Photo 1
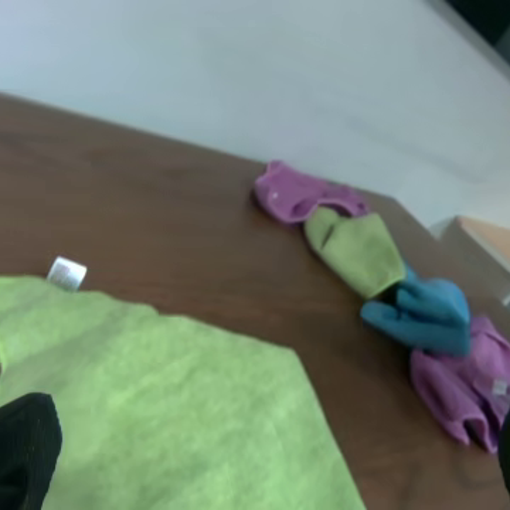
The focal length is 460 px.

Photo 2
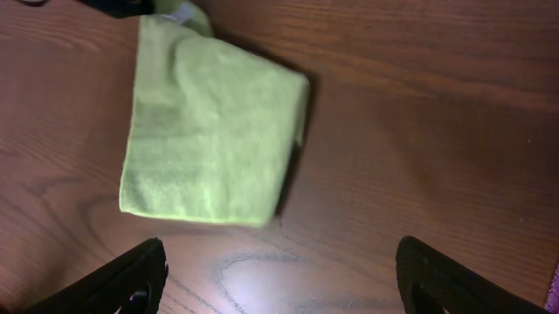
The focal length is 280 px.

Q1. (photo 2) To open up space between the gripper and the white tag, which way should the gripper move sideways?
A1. Right.

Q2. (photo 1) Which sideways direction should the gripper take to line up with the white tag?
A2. Left.

